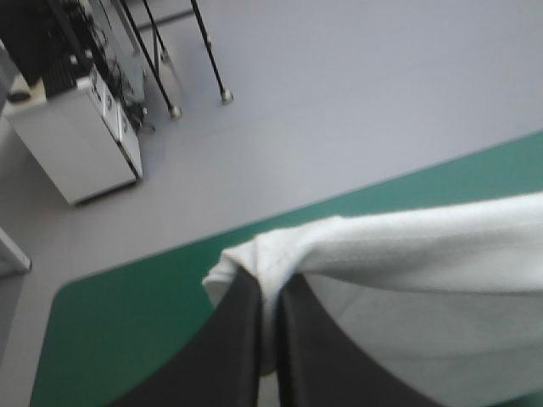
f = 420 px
i need the depth for the point at (322,37)
Answer in a sentence. In this image, the depth of the point at (322,37) is roughly 3.16 m.
Is the point at (313,87) less than 2 m out from the lens? No
Give the 3D distance separating the point at (276,179) and the point at (313,87). Answer in a sentence. The direct distance between the point at (276,179) and the point at (313,87) works out to 0.85 m.
I want to know how far the point at (322,37) is from the point at (43,126). Answer in a sentence. The vector from the point at (322,37) to the point at (43,126) has a length of 2.04 m.
Which of these two is further from the camera: the point at (271,147), the point at (43,126)? Answer in a sentence. Of the point at (271,147) and the point at (43,126), the one with the larger depth is the point at (271,147).
I'm wondering how far the point at (94,157) is from the point at (271,147). Answer in a sentence. The point at (94,157) lies at a distance from the point at (271,147) of about 0.94 m.
What's the camera's distance to the point at (65,182)? Answer in a sentence. The photo places the point at (65,182) at a depth of 2.24 m.
